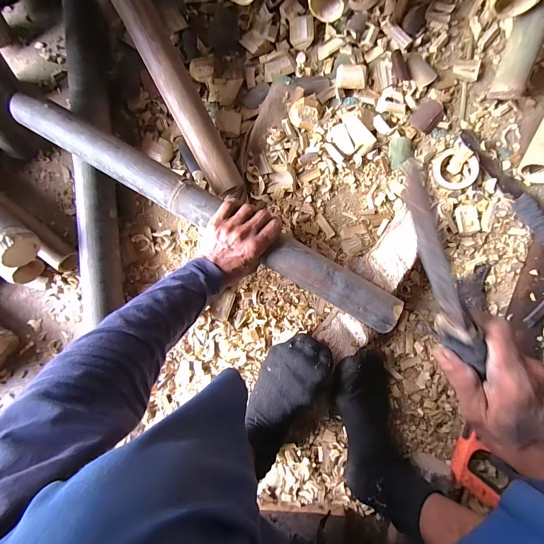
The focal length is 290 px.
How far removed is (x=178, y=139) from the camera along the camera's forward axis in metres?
0.534

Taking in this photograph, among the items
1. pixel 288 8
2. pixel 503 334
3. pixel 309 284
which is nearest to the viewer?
pixel 503 334

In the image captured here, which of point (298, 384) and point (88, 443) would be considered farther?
point (298, 384)

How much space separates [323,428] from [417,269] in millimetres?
328

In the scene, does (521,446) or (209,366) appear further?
(209,366)

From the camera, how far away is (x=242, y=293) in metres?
0.529

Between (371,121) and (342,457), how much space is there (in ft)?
1.964

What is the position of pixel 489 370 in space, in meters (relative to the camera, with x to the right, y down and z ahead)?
(0.185, 0.083, 0.240)

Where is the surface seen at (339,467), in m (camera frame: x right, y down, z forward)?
(0.119, 0.343, 0.512)

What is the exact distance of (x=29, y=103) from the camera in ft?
1.424

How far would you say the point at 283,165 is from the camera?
51.0 cm

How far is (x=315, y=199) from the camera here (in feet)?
1.703

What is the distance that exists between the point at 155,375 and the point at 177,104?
1.333 feet

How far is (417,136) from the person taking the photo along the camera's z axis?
502 mm

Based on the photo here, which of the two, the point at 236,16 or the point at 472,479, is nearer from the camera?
the point at 472,479

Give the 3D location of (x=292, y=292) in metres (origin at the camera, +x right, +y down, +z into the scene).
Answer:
(0.038, 0.036, 0.527)

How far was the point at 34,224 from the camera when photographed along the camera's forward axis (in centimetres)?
51.2

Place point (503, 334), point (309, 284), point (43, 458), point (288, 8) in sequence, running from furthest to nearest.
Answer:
point (288, 8) → point (309, 284) → point (503, 334) → point (43, 458)

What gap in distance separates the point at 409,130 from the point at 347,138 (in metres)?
0.114

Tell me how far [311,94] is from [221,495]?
56.8cm

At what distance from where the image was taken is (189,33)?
21.15 inches

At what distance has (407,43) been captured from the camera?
499 mm

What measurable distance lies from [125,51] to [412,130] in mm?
562
